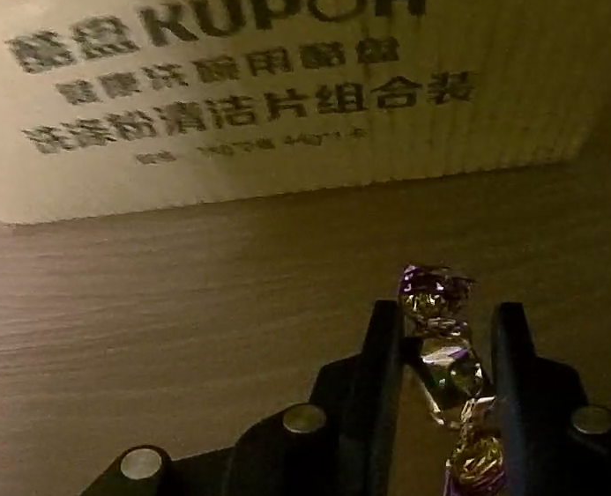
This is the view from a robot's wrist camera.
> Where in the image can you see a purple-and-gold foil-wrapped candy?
(x=449, y=376)
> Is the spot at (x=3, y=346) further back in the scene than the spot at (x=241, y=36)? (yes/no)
Yes
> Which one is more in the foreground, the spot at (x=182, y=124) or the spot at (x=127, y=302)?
The spot at (x=182, y=124)
